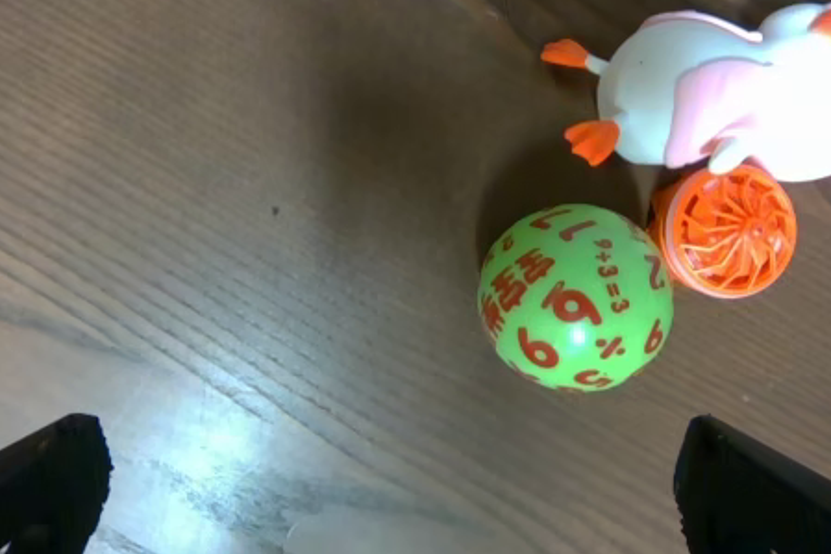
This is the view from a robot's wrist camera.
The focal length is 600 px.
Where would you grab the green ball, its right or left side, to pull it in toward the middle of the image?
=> Left.
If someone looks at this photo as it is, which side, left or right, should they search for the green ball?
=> Right.
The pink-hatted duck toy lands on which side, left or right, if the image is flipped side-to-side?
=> Left.
